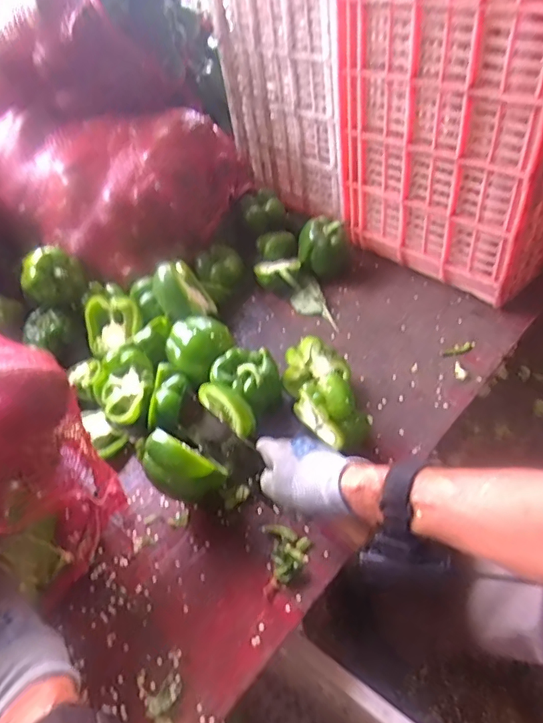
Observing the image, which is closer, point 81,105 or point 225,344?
point 225,344

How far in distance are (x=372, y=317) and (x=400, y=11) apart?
0.403 meters

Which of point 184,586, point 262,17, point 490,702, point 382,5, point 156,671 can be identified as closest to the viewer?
point 156,671

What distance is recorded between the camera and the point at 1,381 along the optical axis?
1.471ft

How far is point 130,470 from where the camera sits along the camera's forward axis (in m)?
0.642

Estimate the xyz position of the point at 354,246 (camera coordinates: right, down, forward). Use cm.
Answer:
(14.8, -20.3, 89.5)

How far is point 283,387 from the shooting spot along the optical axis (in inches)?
26.82

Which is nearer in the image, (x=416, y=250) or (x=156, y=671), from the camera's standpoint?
(x=156, y=671)

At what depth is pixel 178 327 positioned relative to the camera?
0.700 meters

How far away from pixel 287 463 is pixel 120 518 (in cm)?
23.3

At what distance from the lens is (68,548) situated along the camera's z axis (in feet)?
1.841

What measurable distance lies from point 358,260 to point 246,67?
39.7cm

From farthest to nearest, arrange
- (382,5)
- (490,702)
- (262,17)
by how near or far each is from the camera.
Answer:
(262,17) → (490,702) → (382,5)

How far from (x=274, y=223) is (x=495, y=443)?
609 mm

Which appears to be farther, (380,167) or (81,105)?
(81,105)

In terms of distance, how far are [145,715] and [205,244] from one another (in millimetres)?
665

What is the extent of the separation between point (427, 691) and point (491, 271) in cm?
63.1

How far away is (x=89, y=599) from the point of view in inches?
20.75

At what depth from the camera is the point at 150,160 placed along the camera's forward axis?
80.5 centimetres

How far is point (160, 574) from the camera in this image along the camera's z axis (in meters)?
0.539

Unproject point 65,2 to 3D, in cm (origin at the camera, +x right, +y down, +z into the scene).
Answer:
(-32.0, -56.0, 78.6)

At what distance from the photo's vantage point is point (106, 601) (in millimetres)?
525

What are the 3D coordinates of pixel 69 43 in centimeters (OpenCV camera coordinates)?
(-32.1, -50.5, 80.2)
